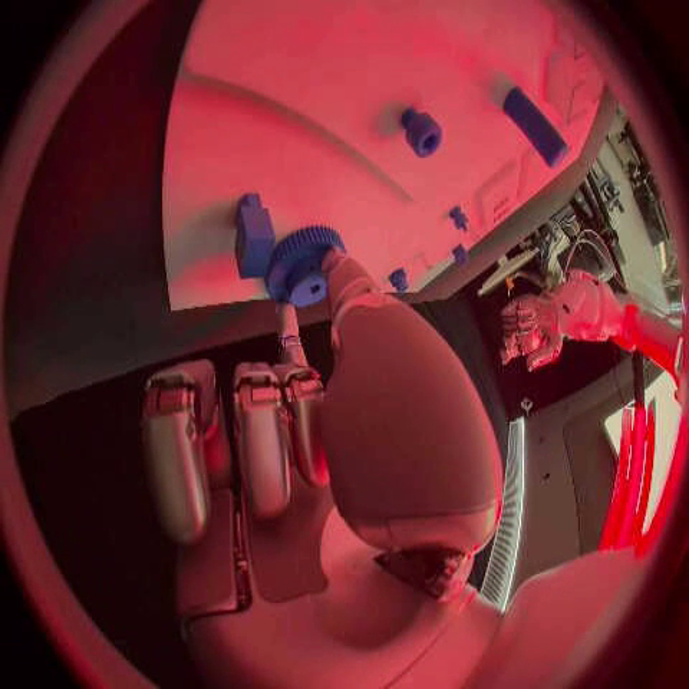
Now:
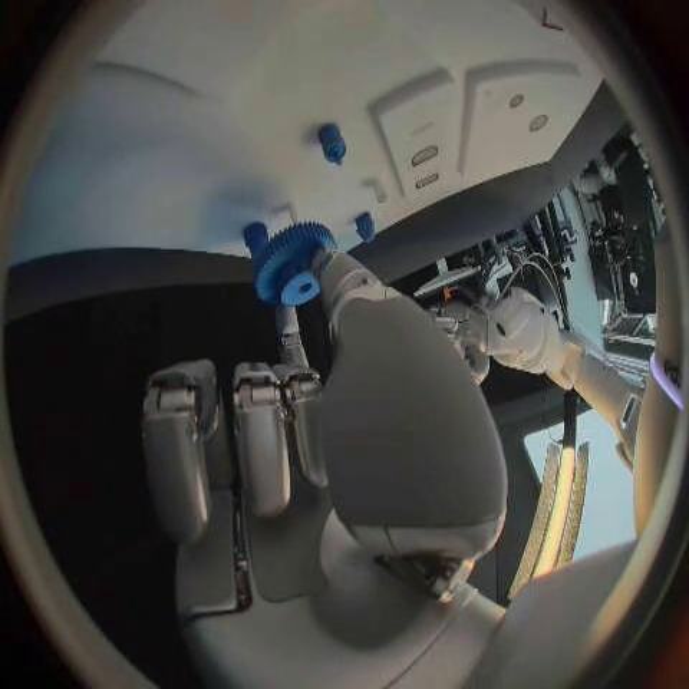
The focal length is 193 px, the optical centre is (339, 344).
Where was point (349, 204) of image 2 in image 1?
[452, 240]
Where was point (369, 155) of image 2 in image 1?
[470, 210]
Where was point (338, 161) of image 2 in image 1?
[465, 226]
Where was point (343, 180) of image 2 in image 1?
[454, 228]
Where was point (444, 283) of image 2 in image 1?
[506, 274]
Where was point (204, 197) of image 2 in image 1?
[383, 253]
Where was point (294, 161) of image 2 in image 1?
[434, 225]
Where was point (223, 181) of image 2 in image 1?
[397, 242]
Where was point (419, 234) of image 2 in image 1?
[490, 243]
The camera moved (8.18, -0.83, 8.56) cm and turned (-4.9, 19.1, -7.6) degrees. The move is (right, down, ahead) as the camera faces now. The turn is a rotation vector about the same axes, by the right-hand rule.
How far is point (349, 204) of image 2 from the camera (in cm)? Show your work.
Match in image 1: (452, 240)
Lens distortion: too large to triangulate
Depth ~ 17.4 cm
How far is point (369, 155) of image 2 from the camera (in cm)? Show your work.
Match in image 1: (470, 210)
Lens distortion: too large to triangulate
Depth ~ 11.9 cm
